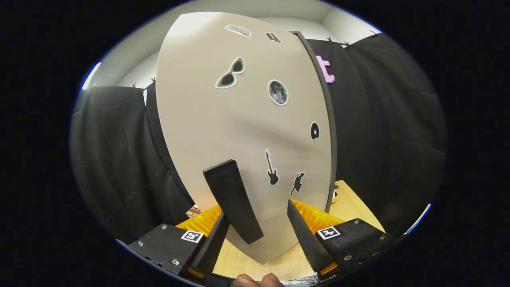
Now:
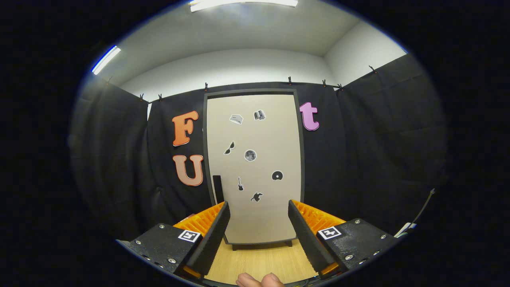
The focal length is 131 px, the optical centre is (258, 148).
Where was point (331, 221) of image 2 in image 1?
on the gripper
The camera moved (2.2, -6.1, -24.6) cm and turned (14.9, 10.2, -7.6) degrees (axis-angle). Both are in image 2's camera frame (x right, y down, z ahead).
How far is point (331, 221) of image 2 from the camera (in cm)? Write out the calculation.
In image 1: it moves with the camera, so can't triangulate
Depth by eye ≈ 8.5 cm
